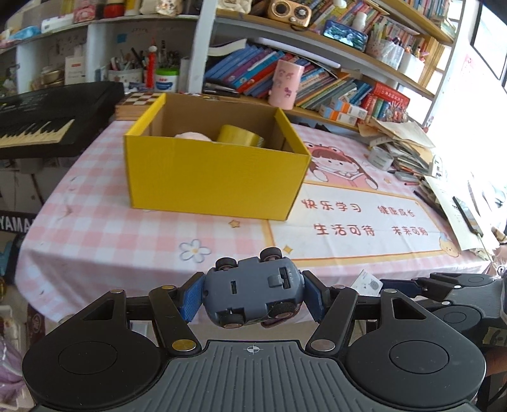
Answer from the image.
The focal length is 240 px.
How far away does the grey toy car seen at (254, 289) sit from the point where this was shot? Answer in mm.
Approx. 121 millimeters.
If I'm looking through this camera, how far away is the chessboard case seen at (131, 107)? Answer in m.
Approx. 0.502 meters.
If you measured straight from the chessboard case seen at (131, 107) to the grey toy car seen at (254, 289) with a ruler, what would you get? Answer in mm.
Approx. 592 millimeters.
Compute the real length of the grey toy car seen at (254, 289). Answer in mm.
Approx. 56 millimeters.
